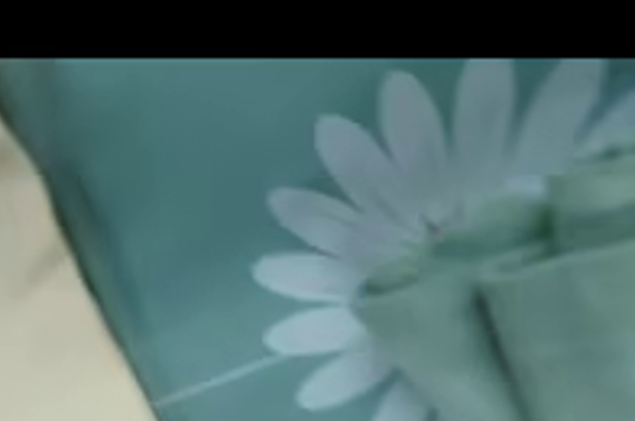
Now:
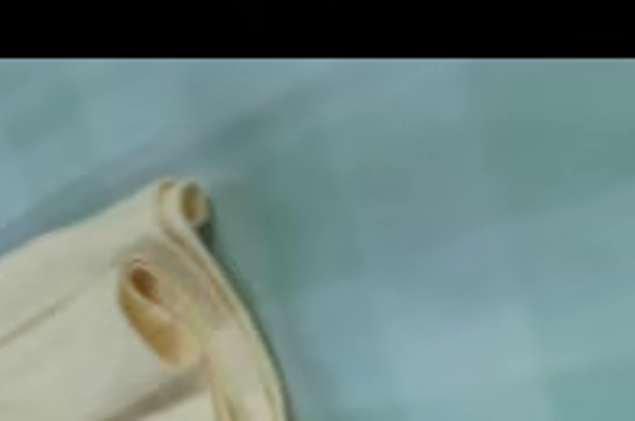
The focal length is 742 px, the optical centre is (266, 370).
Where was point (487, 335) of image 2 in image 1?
out of view
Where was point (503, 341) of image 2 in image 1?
out of view
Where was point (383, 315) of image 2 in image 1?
out of view
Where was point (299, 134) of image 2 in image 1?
out of view
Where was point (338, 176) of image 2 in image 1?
out of view
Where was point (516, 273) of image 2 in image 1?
out of view
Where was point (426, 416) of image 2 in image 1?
out of view
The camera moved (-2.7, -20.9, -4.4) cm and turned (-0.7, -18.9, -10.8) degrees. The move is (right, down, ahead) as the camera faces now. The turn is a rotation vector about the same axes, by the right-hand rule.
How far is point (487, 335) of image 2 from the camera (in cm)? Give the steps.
In image 1: out of view, so can't triangulate
Depth by eye ≈ 21.4 cm
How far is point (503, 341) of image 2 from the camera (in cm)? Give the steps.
In image 1: out of view, so can't triangulate
Depth by eye ≈ 21.2 cm
